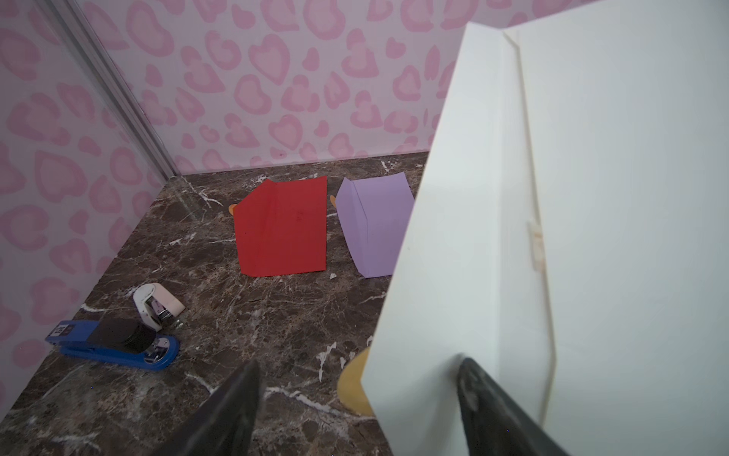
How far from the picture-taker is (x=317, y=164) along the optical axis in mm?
552

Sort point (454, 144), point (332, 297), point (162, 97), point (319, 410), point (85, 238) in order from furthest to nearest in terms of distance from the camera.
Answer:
point (162, 97) > point (85, 238) > point (332, 297) > point (319, 410) > point (454, 144)

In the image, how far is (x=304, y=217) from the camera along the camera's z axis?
1.484 ft

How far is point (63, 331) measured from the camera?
30.2cm

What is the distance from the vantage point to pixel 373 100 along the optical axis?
51.9 cm

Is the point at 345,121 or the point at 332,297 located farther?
the point at 345,121

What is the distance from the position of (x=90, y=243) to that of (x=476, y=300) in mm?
607

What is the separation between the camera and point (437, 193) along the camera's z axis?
94 mm

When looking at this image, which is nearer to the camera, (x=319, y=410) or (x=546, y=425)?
(x=546, y=425)

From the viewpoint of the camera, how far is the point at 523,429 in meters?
0.062

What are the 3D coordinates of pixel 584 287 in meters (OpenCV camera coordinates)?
(0.080, 0.020, 0.090)

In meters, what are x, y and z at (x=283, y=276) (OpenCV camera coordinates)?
(-0.108, 0.069, 0.379)

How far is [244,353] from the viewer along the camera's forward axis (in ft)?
1.021

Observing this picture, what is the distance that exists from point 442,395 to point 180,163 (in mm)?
689

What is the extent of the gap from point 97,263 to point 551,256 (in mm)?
630

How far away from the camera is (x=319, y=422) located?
0.858 ft

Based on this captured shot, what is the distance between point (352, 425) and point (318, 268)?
0.613 feet
